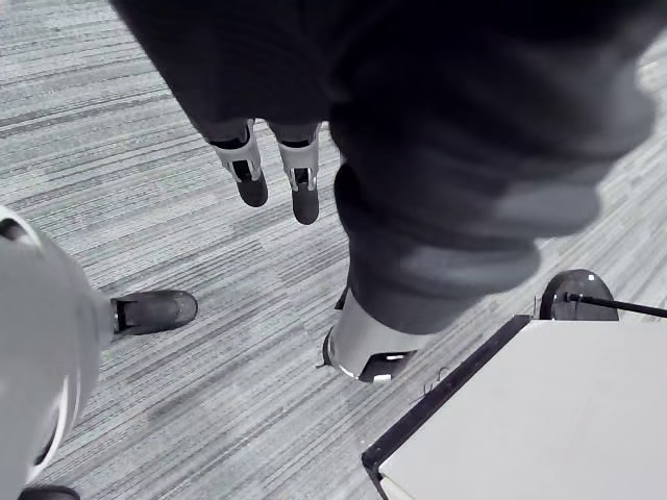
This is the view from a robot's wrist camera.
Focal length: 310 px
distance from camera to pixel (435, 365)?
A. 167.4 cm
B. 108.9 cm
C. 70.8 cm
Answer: C
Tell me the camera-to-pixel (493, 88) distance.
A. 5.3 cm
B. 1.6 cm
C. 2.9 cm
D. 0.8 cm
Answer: A
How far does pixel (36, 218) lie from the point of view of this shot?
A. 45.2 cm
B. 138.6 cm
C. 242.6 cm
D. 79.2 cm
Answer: A
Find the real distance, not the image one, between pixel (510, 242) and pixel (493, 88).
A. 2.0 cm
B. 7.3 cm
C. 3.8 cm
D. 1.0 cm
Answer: C
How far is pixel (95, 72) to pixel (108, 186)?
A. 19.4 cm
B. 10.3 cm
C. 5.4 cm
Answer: A
